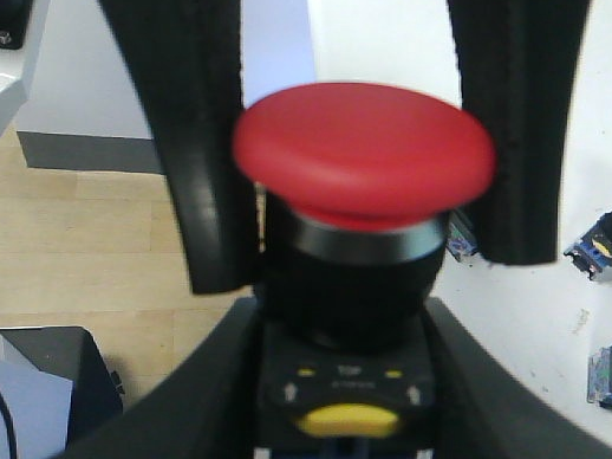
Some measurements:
Tell me how long the yellow button at [338, 420] is, end to end. (Unit: cm)
1.5 centimeters end to end.
